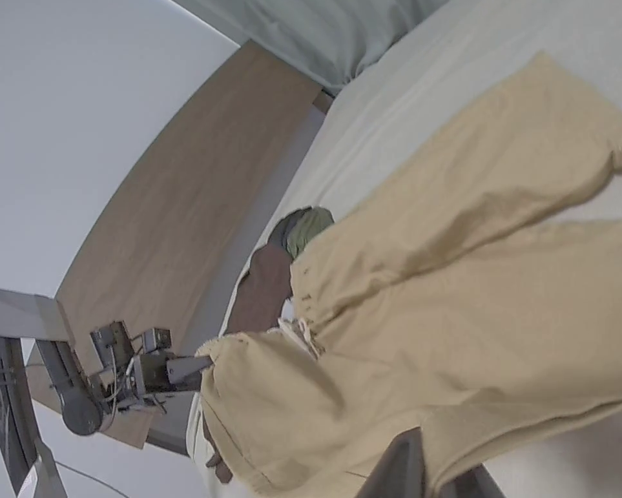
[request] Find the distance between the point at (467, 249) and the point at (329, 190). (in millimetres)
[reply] 513
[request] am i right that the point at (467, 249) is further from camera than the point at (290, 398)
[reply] No
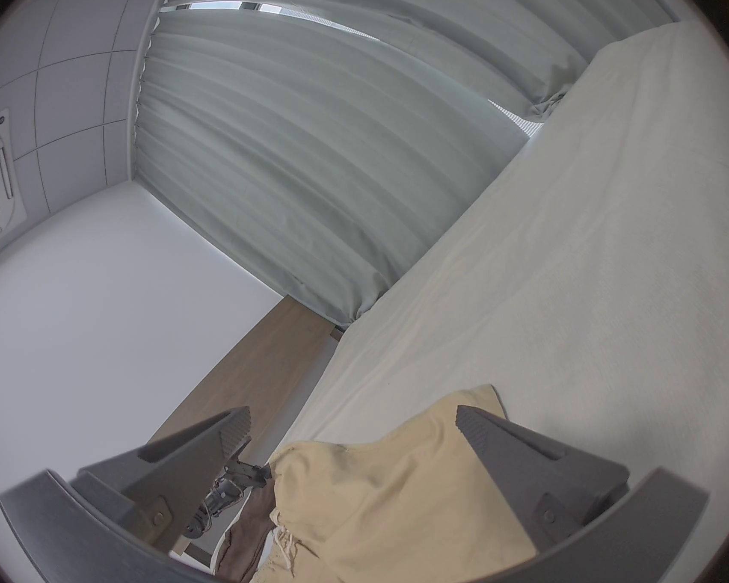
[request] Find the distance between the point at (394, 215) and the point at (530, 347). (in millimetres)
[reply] 878
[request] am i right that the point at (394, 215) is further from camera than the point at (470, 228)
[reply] Yes
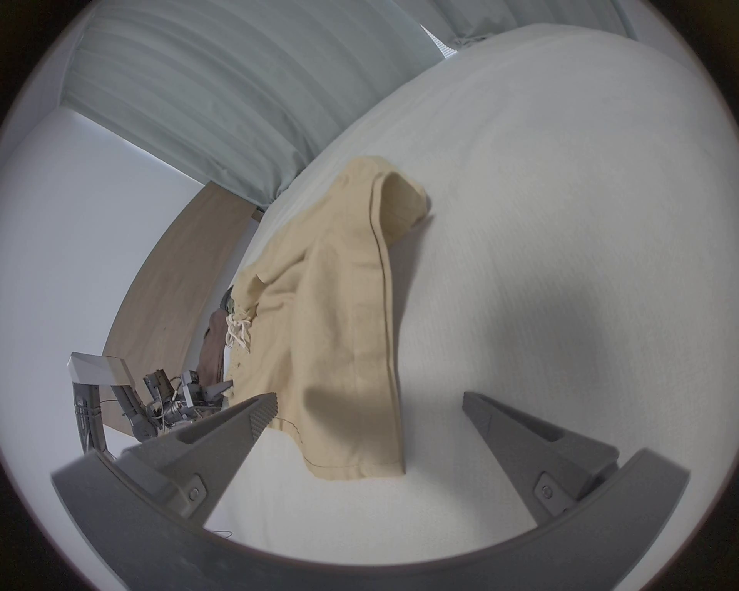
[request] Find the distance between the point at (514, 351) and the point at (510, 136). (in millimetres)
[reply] 188
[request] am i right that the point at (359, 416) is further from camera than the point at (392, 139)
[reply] No
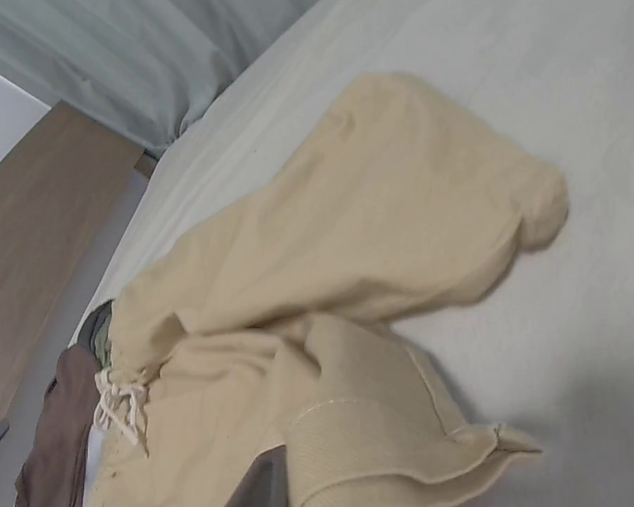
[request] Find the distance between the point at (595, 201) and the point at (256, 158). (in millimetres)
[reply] 414
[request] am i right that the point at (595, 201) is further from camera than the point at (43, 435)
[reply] No
